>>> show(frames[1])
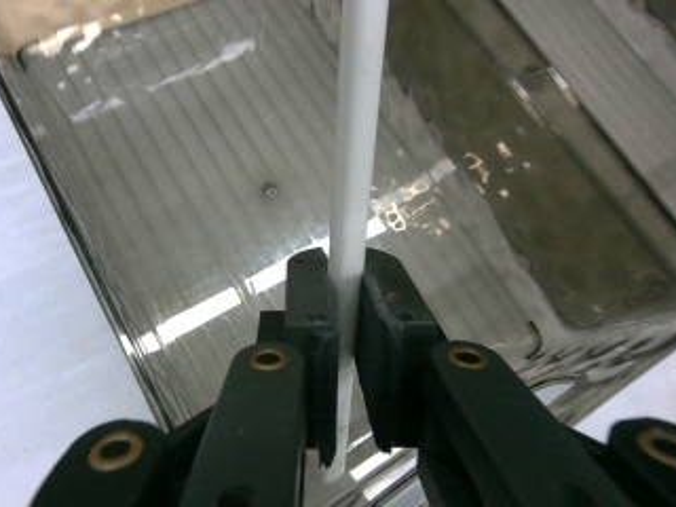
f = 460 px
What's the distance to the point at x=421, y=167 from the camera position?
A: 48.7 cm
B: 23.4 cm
B
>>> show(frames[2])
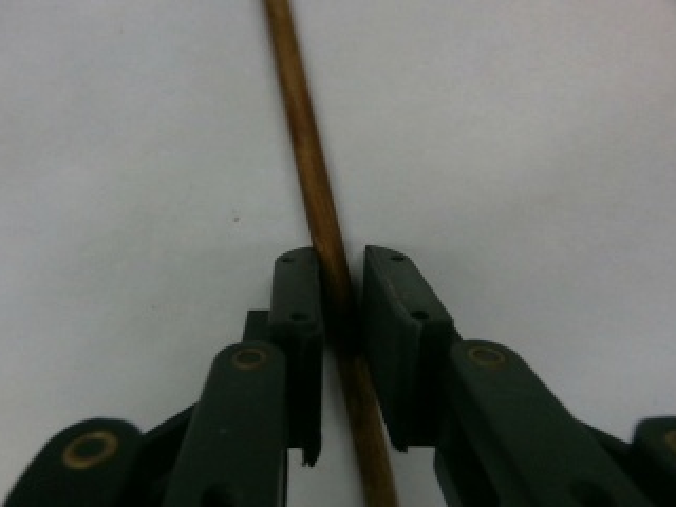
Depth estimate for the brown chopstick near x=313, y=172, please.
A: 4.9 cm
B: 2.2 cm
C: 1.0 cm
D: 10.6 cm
D
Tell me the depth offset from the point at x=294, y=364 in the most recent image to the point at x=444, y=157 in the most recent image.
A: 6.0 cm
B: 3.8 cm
B
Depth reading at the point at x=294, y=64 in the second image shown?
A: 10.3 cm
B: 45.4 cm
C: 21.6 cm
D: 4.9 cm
A
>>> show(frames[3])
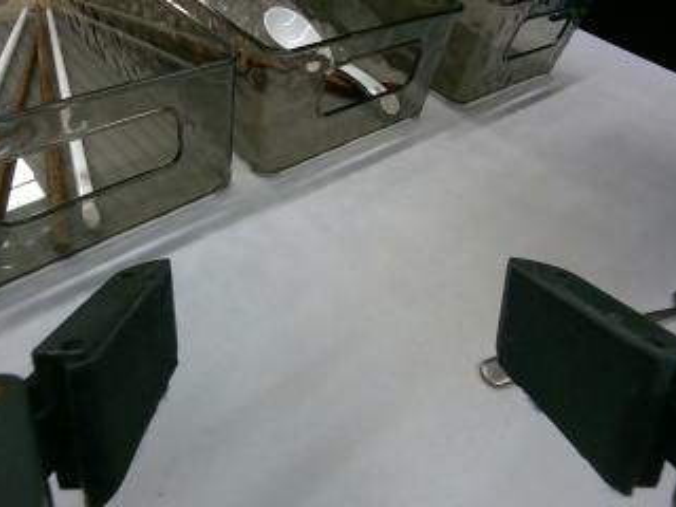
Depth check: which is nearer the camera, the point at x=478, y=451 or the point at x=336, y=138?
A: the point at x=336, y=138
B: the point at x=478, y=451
B
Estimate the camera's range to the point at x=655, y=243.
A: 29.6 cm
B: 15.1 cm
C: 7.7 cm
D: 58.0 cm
A
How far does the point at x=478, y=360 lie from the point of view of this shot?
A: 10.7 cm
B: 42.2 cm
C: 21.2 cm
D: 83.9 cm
C
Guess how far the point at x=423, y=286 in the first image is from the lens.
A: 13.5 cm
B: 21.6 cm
B
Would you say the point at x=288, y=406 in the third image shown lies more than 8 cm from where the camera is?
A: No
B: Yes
B
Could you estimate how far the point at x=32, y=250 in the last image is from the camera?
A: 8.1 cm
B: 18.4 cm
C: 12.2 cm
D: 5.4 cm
B
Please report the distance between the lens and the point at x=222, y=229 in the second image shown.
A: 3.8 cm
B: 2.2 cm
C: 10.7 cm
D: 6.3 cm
C
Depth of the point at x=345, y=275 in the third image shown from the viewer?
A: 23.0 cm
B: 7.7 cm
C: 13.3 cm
A
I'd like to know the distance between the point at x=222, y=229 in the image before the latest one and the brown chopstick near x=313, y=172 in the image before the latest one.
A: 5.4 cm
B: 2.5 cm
B
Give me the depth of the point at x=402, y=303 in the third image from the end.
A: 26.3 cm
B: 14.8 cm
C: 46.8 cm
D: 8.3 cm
D
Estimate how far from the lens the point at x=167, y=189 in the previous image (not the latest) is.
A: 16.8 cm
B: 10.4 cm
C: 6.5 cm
B
